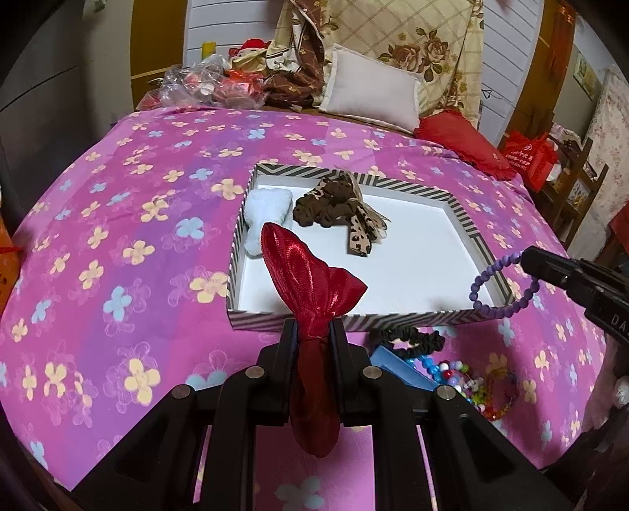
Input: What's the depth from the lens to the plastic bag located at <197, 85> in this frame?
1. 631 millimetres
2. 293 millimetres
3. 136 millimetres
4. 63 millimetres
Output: 1. 631 millimetres
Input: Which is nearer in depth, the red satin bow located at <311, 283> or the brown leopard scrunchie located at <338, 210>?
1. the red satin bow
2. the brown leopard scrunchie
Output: 1. the red satin bow
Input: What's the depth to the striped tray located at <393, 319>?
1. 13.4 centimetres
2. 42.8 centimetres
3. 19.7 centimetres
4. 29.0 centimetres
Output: 3. 19.7 centimetres
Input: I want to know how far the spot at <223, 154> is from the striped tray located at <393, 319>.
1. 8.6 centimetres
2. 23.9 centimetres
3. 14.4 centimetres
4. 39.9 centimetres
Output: 4. 39.9 centimetres
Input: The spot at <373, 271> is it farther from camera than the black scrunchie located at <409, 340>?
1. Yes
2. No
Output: 1. Yes
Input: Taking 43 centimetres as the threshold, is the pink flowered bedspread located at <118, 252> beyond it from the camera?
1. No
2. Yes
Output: 1. No
